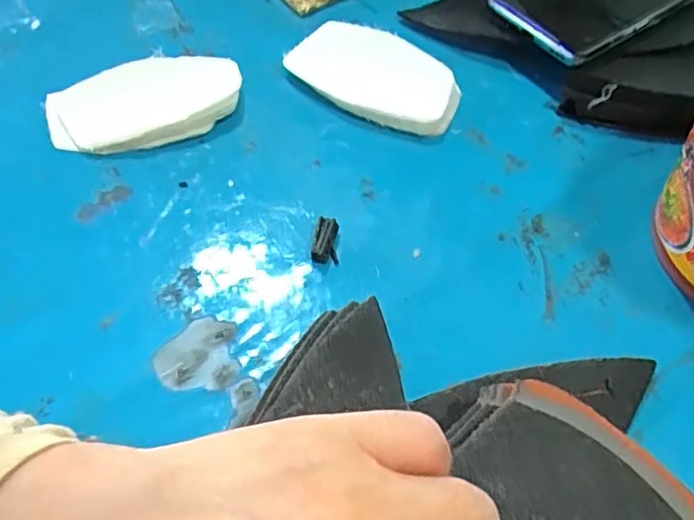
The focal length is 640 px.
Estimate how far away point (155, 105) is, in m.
0.343
